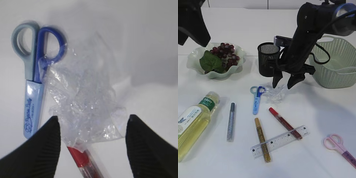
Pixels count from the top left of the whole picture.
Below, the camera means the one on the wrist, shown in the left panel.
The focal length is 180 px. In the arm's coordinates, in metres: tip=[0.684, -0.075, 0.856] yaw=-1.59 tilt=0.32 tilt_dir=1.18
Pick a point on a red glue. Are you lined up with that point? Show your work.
Red glue: pixel (83, 163)
Going straight down, the gripper lands at: (108, 91)
Offset right in the image ≈ -0.020 m
Offset up in the image ≈ -0.073 m
Image right, in the arm's axes = (cos(yaw), sin(yaw)) = (cos(-1.59), sin(-1.59)) = (-0.019, -1.000)
Image up, in the arm's axes = (-sin(yaw), cos(yaw)) = (1.000, -0.019)
Move = offset right × image right + offset up × image up = -0.020 × (-0.019, -1.000) + (-0.073) × (1.000, -0.019) = (-0.073, 0.021) m
Target = tip + move = (0.684, -0.075) + (-0.073, 0.021) = (0.611, -0.054) m
Distance to move = √((-0.073)² + 0.021²) = 0.076 m
Lined up (within 0.02 m)? 0.076 ≥ 0.02, so no
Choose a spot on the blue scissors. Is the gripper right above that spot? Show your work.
Blue scissors: pixel (35, 85)
Going straight down, the gripper lands at: (108, 91)
Offset right in the image ≈ -0.074 m
Offset up in the image ≈ 0.001 m
Image right, in the arm's axes = (cos(yaw), sin(yaw)) = (cos(-1.59), sin(-1.59)) = (-0.019, -1.000)
Image up, in the arm's axes = (-sin(yaw), cos(yaw)) = (1.000, -0.019)
Move = offset right × image right + offset up × image up = -0.074 × (-0.019, -1.000) + 0.001 × (1.000, -0.019) = (0.002, 0.074) m
Target = tip + move = (0.684, -0.075) + (0.002, 0.074) = (0.686, -0.001) m
Distance to move = √(0.002² + 0.074²) = 0.074 m
Lined up (within 0.02 m)? 0.074 ≥ 0.02, so no
